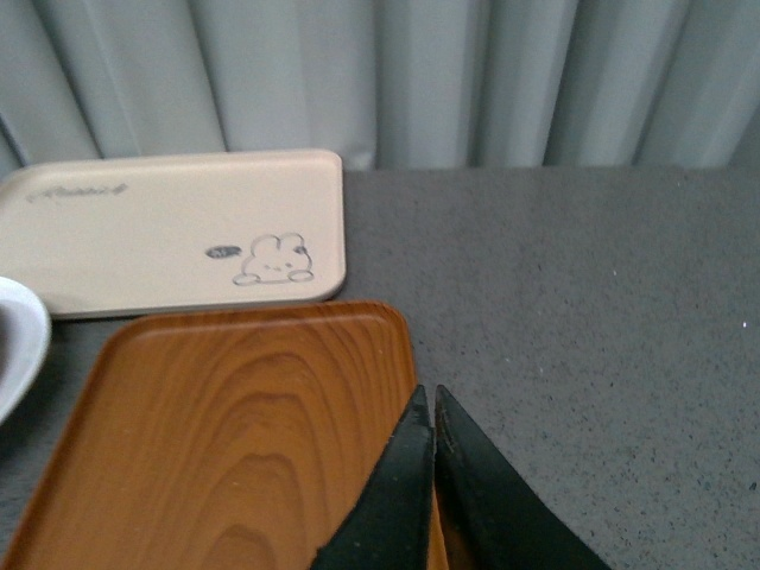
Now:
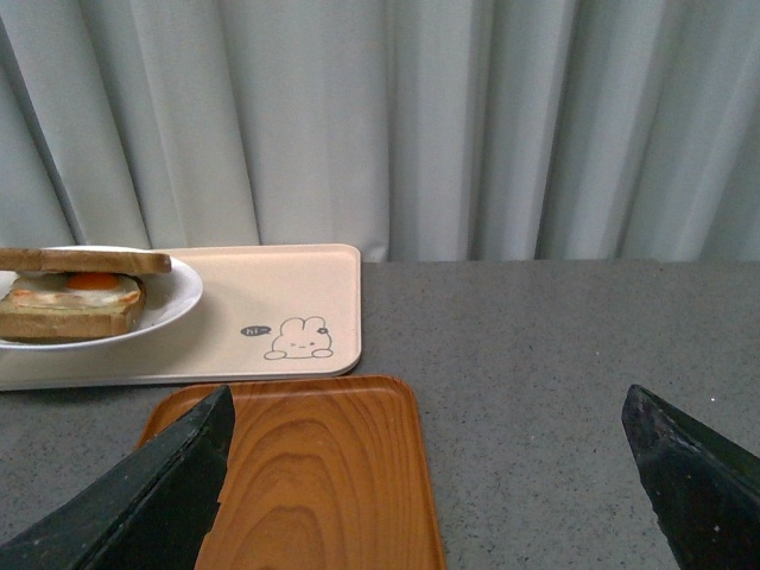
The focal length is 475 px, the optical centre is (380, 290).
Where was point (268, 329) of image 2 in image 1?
[238, 250]
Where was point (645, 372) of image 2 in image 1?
[668, 293]
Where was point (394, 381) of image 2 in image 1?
[383, 308]
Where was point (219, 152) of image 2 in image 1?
[169, 35]
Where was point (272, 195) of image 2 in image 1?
[239, 91]
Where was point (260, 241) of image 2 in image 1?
[226, 147]
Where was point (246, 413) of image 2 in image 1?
[213, 347]
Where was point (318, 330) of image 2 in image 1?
[296, 250]
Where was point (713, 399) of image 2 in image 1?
[744, 324]
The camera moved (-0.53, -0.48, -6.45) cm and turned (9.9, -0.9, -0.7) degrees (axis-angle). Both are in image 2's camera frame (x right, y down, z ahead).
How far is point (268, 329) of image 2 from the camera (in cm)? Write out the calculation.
Match in image 1: (238, 250)
Lens distortion: small
Without the rotation = (238, 250) rotated by (-9.9, 0.9, 0.7) degrees = (246, 331)
Shift in x = 246 - 268 = -22 px
Pixels from centre = 246 - 380 = -134 px
Depth = (focal length × move right - pixels from centre × move ahead) / shift = (475 × (-0.53) - (-134) × (-6.45)) / (-22) = (-251.75 - 864.3) / (-22) = -1116.05 / (-22) = 50.7 cm
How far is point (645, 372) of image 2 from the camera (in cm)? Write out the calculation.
Match in image 1: (668, 293)
Lens distortion: small
Without the rotation = (668, 293) rotated by (-9.9, 0.9, 0.7) degrees = (683, 380)
Shift in x = 683 - 645 = 38 px
Pixels from centre = 683 - 380 = 303 px
Depth = (focal length × move right - pixels from centre × move ahead) / shift = (475 × (-0.53) - 303 × (-6.45)) / 38 = (-251.75 - (-1954.35)) / 38 = 1702.6 / 38 = 44.8 cm
